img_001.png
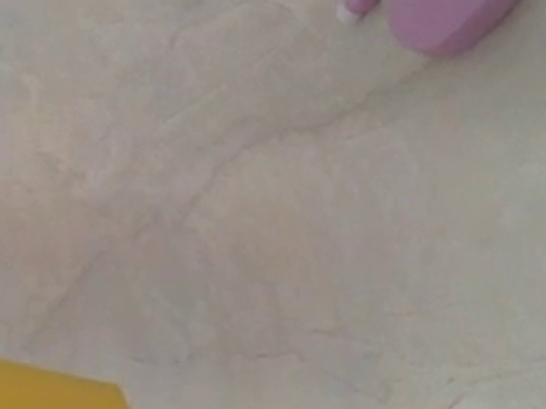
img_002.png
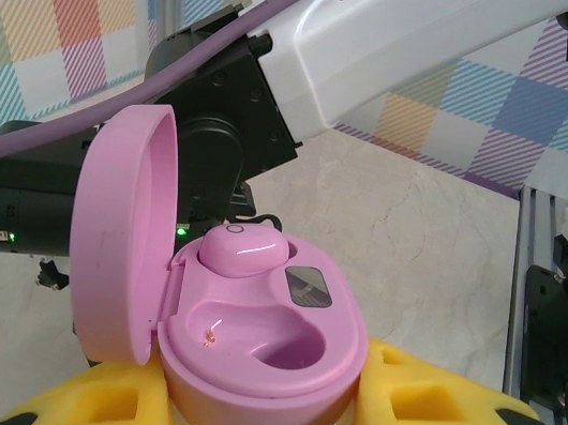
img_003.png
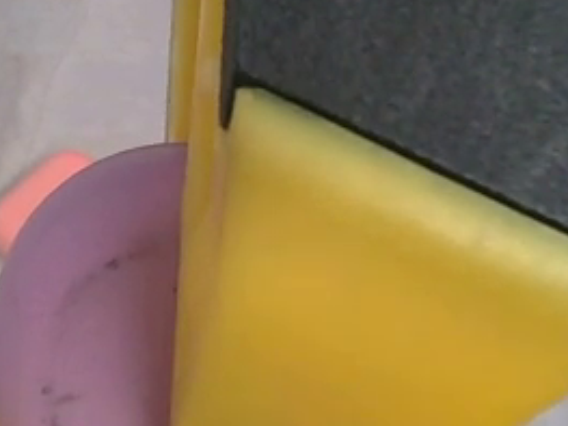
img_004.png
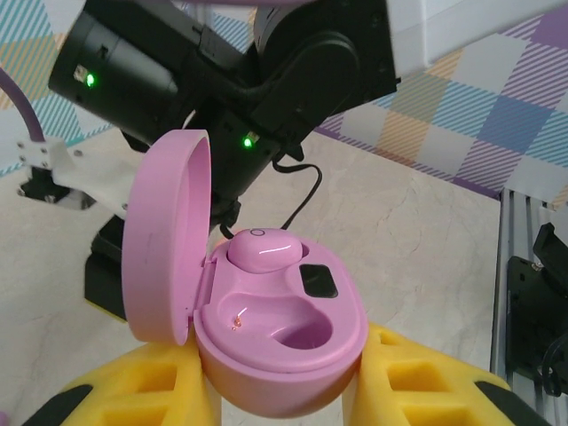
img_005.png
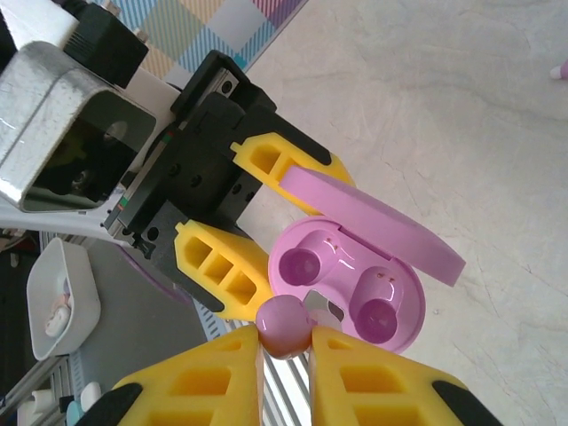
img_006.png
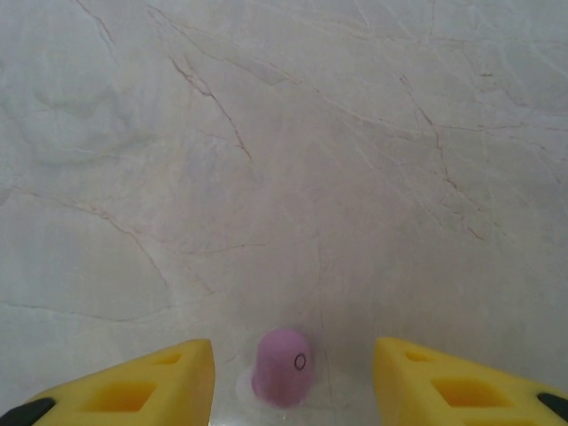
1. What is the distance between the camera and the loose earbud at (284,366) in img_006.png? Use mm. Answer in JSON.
{"answer_mm": 99}
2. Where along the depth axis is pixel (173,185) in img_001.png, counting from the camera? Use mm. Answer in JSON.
{"answer_mm": 515}
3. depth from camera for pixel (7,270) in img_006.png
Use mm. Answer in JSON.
{"answer_mm": 162}
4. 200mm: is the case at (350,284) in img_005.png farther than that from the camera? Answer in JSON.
{"answer": false}
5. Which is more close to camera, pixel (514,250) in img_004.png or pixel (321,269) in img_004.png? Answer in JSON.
{"answer": "pixel (321,269) in img_004.png"}
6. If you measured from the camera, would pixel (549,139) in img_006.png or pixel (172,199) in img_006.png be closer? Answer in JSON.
{"answer": "pixel (549,139) in img_006.png"}
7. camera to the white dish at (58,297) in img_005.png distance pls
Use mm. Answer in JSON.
{"answer_mm": 788}
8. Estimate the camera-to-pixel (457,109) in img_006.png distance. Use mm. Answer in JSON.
{"answer_mm": 100}
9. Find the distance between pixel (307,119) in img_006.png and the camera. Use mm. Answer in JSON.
{"answer_mm": 116}
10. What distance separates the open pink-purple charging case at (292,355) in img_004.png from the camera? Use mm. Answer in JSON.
{"answer_mm": 65}
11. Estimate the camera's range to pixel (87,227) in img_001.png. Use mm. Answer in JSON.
{"answer_mm": 575}
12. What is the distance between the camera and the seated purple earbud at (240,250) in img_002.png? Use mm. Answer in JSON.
{"answer_mm": 94}
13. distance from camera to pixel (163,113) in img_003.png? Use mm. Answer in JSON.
{"answer_mm": 425}
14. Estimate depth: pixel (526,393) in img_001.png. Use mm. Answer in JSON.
{"answer_mm": 355}
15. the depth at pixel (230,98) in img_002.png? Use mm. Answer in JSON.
{"answer_mm": 174}
